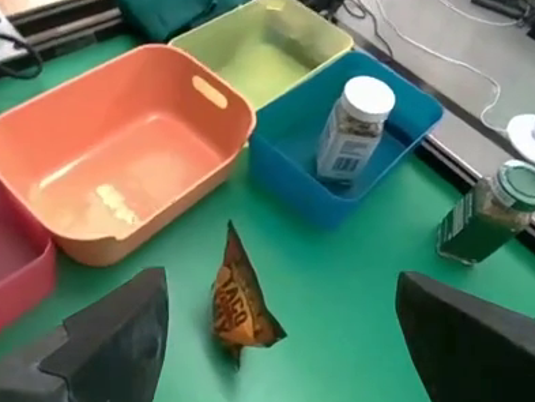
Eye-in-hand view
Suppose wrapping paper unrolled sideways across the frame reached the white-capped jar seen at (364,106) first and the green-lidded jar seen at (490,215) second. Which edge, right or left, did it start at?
left

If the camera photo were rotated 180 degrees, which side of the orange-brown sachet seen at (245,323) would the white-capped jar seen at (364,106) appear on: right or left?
left

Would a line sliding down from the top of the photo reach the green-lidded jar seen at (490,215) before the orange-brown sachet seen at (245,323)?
yes

